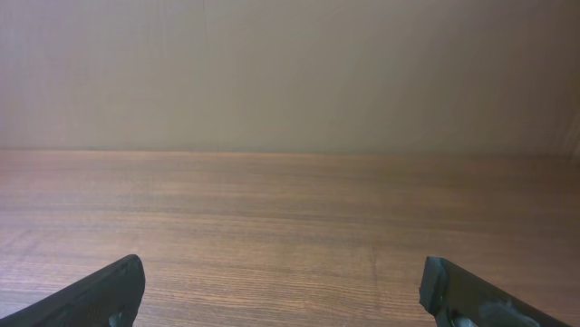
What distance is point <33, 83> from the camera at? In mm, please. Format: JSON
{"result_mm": 639}

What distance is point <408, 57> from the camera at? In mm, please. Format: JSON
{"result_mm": 549}

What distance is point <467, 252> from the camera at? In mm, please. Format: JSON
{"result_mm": 356}

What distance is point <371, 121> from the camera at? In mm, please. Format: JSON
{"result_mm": 607}

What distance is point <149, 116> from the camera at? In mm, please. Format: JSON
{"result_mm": 650}

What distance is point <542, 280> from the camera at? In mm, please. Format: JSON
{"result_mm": 315}

